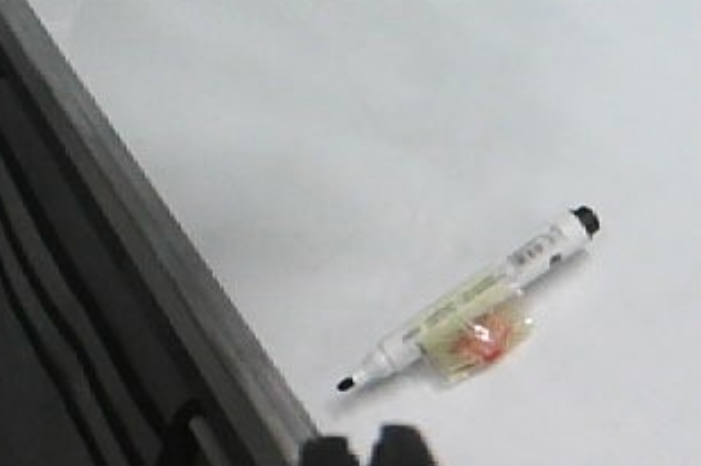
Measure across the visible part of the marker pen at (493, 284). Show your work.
Actual size ≈ 13.7 cm
Edge pixels: (338, 391), (596, 215)
Apparent size = √((596 − 338)² + (391 − 215)²) = 312 px
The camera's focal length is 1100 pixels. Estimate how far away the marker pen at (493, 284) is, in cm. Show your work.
Distance from the camera = focal length × actual size / apparent size = 1100 × 13.7 / 312 = 48.3 cm
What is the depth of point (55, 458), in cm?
80.4
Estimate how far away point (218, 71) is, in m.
0.636
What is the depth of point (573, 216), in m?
0.474
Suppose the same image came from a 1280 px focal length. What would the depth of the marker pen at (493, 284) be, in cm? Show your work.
Distance from the camera = focal length × actual size / apparent size = 1280 × 13.7 / 312 = 56.2 cm
